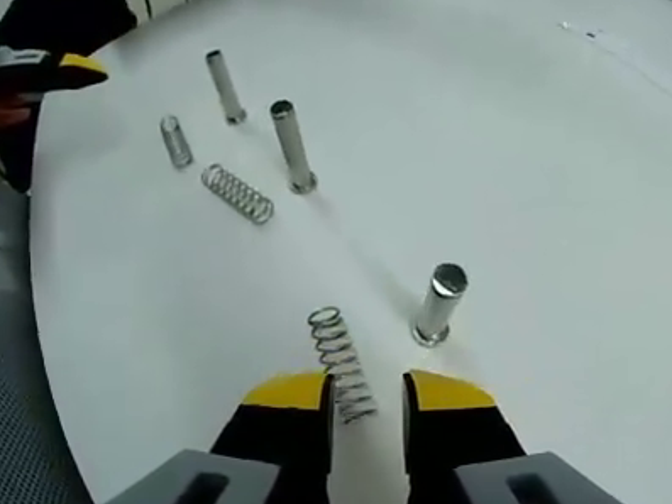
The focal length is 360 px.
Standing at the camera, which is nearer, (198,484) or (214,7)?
(198,484)

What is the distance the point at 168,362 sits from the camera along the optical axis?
0.162 meters

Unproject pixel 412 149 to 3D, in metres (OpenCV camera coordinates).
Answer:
(0.047, -0.063, 0.211)

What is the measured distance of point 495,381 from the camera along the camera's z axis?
138mm

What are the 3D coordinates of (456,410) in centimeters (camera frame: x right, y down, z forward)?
(3.0, 4.2, 8.3)

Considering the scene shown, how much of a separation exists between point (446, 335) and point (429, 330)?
1.5cm

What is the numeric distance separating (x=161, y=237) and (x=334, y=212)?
0.352 ft

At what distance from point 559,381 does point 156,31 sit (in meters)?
0.577

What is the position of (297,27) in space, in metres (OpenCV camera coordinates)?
(-0.044, -0.233, 0.322)

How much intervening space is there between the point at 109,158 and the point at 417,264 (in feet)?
0.852

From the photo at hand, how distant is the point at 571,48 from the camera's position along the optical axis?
0.869 feet

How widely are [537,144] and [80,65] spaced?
35.1 cm

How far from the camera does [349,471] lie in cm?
12.8

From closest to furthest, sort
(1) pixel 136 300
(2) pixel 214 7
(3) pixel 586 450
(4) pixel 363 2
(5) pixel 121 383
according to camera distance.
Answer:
(3) pixel 586 450, (5) pixel 121 383, (1) pixel 136 300, (4) pixel 363 2, (2) pixel 214 7

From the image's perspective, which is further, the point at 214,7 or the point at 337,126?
the point at 214,7

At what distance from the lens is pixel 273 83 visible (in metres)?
0.267

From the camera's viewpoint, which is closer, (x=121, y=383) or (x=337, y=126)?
(x=121, y=383)

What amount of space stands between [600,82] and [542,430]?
29.8 centimetres

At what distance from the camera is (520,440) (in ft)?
0.402

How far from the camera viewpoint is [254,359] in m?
0.158

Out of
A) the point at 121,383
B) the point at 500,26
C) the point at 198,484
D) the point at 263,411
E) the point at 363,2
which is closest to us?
the point at 198,484

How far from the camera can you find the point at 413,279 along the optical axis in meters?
0.168

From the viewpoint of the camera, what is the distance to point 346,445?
0.134 meters
